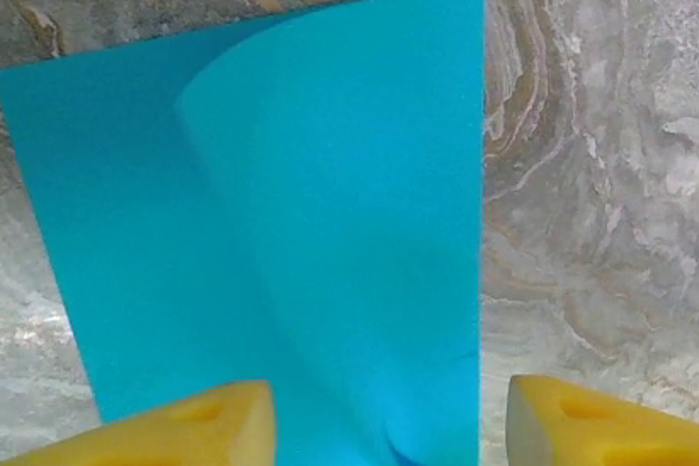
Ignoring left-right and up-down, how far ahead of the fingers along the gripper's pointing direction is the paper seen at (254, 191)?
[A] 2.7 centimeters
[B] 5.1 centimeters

[B]

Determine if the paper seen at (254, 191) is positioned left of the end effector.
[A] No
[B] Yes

[B]

